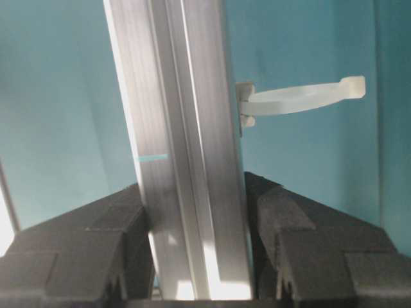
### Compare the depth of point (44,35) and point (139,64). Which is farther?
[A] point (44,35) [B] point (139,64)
A

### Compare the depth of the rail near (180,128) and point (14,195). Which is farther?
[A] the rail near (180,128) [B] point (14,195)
B

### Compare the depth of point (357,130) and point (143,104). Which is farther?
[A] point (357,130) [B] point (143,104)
A

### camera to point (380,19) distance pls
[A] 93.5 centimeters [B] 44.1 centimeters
B

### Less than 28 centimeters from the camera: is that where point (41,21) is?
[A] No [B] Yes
A

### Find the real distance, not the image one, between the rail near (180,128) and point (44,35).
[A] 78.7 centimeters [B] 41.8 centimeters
B

